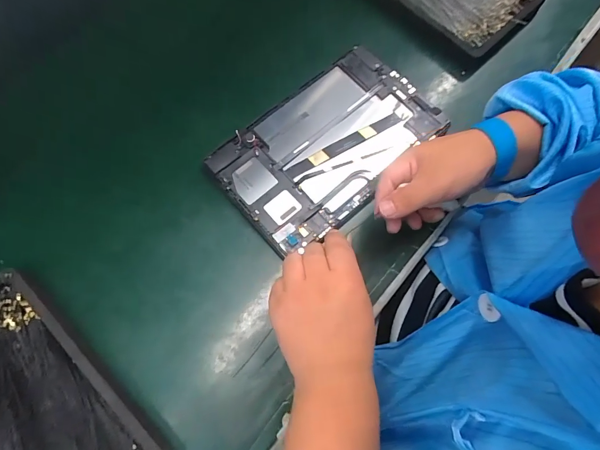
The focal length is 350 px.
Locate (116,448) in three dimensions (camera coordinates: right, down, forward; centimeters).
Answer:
(-15.7, 19.2, 30.3)

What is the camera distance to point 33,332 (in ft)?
1.079

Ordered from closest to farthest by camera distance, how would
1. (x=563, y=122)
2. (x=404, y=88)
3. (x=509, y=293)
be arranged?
(x=509, y=293) < (x=563, y=122) < (x=404, y=88)

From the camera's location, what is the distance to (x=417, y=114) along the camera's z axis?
397 mm

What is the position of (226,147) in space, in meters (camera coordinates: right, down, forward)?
(-0.079, -0.085, 0.382)

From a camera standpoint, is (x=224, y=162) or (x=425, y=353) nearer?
(x=425, y=353)

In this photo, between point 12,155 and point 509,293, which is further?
point 12,155

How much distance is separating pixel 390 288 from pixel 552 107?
0.684 feet

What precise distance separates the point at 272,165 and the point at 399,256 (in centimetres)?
16.6

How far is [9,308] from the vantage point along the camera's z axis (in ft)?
1.099

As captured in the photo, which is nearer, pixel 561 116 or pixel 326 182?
pixel 561 116

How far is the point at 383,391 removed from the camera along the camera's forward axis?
329 mm

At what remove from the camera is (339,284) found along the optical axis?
24.9cm

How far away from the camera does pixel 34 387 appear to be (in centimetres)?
31.6

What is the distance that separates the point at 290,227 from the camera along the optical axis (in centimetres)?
35.9

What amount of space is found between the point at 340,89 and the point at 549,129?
21.2 cm

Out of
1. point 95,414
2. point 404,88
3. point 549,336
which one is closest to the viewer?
point 549,336

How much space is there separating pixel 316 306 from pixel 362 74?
11.61 inches

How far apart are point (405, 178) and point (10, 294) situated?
385 millimetres

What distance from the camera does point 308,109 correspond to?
1.313 feet

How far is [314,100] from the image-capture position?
0.401 m

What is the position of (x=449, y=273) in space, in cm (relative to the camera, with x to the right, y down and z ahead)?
(14.3, 4.7, 33.8)

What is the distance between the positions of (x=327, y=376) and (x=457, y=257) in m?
0.198
